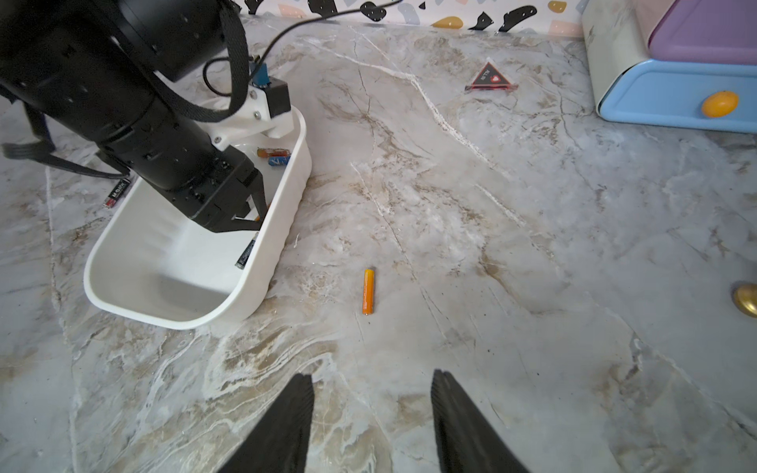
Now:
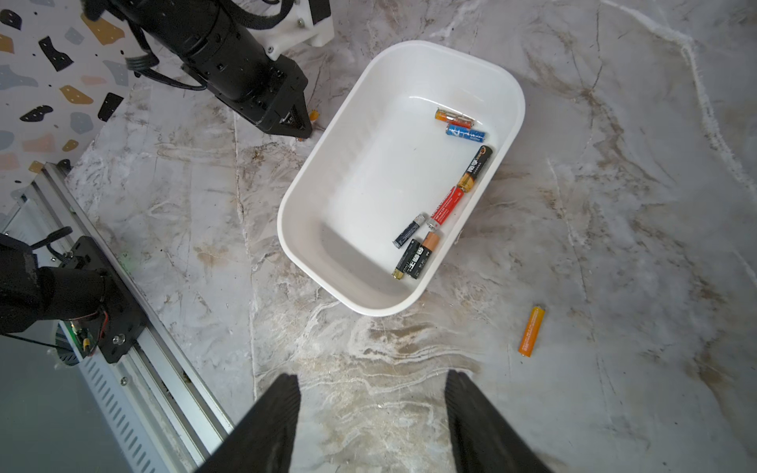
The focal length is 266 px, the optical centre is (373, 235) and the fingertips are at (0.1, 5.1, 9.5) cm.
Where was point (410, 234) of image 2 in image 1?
[249, 251]
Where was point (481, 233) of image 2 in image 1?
[314, 230]
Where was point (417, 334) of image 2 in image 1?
[274, 342]
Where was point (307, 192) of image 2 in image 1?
[126, 241]
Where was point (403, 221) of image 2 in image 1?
[243, 244]
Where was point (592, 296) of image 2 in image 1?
[405, 246]
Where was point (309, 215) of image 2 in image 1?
[139, 270]
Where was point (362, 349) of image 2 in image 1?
[219, 386]
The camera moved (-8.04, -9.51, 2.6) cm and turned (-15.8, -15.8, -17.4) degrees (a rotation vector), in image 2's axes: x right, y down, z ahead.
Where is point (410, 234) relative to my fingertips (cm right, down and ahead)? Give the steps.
Match in image 1: (249, 251)
Lens distortion: small
Corrected for the turn = (249, 251) rotated by (15.8, 15.8, 17.4) degrees = (338, 153)
Disparity in y = 153 - 234 = -81 px
Pixels from centre = 153 - 235 = -82 px
Depth = (focal length × move down - pixels from centre × move ahead) / disparity = (266 × (-9.51) - (-82) × 2.6) / (-81) = (-2529.66 - (-213.2)) / (-81) = -2316.46 / (-81) = 28.6 cm
Right of the camera ≈ 4.1 cm
Down from the camera ≈ 0.0 cm
Offset = (right, down, depth) - fingertips = (4.1, 0.0, 28.6) - (0.1, 5.1, 9.5) = (4.0, -5.1, 19.1) cm
Would the fingertips close on that exact spot? no
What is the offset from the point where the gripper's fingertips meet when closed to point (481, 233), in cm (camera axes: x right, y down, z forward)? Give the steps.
Match in image 1: (314, 230)
Lens distortion: small
Corrected for the turn = (314, 230) rotated by (15.8, 15.8, 17.4) degrees = (402, 149)
Disparity in y = 149 - 233 = -84 px
Pixels from centre = 149 - 235 = -86 px
Depth = (focal length × move down - pixels from centre × move ahead) / disparity = (266 × (-9.51) - (-86) × 2.6) / (-84) = (-2529.66 - (-223.6)) / (-84) = -2306.06 / (-84) = 27.5 cm
Right of the camera = (x - centre x) × depth / focal length = (481 - 373) × 27.5 / 266 = 11.2 cm
Down from the camera = (y - centre y) × depth / focal length = (233 - 235) × 27.5 / 266 = -0.2 cm
Offset = (right, down, depth) - fingertips = (11.2, -0.2, 27.5) - (0.1, 5.1, 9.5) = (11.1, -5.3, 18.0) cm
Would the fingertips close on that exact spot? no
